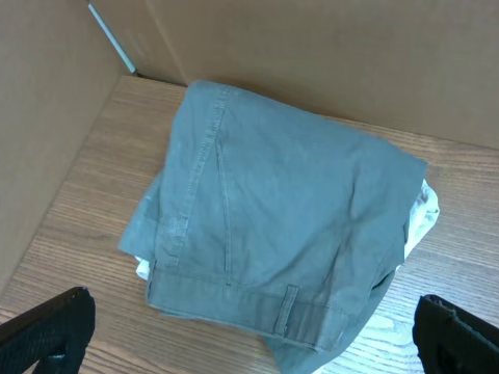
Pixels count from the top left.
Give me the fingertip distance to the grey cloth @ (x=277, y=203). A rough figure will do.

around 255 mm

